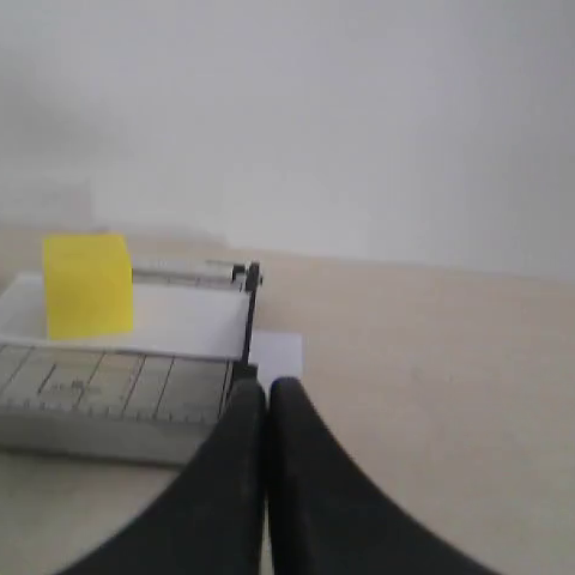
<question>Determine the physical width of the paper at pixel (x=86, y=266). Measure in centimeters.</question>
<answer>approximately 6.0 cm</answer>
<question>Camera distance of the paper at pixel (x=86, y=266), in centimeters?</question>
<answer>approximately 42.8 cm</answer>
